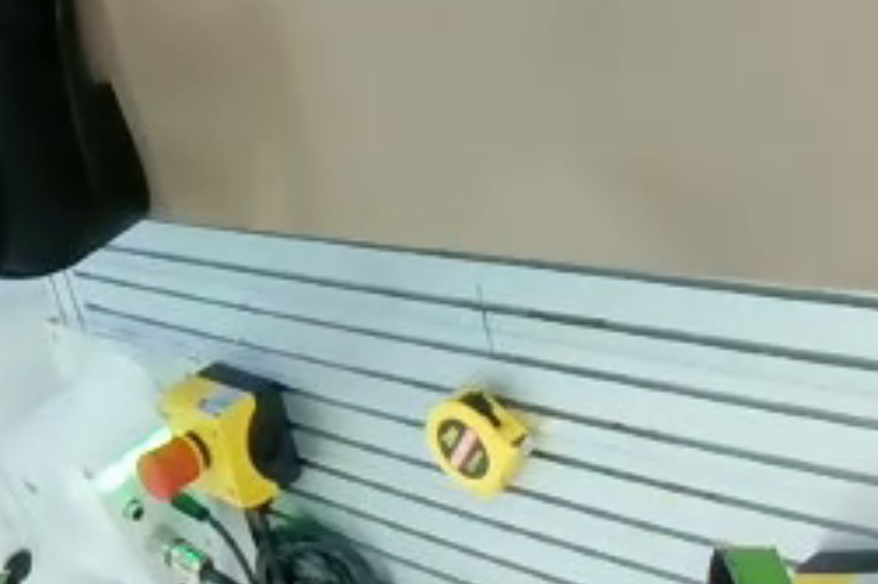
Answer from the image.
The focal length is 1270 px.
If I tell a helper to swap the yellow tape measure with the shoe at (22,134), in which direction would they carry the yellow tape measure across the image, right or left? Left
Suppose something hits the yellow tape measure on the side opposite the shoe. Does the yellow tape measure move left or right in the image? Left
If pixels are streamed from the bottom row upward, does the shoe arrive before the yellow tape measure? No
